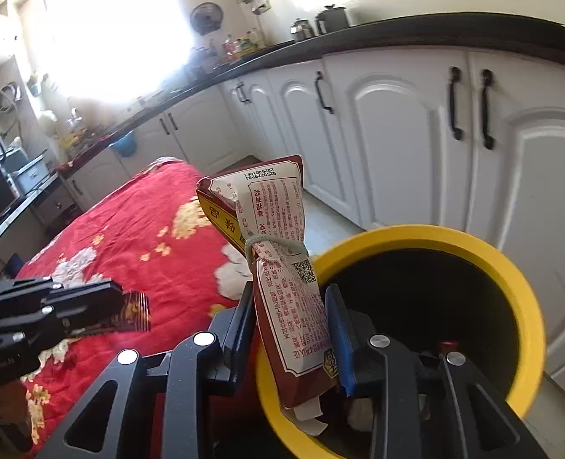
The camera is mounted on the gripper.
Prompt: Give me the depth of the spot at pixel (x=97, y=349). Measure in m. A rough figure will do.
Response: 0.22m

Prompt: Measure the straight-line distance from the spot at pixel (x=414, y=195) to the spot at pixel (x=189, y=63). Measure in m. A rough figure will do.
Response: 2.08m

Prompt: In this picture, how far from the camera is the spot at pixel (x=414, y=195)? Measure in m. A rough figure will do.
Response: 0.54m

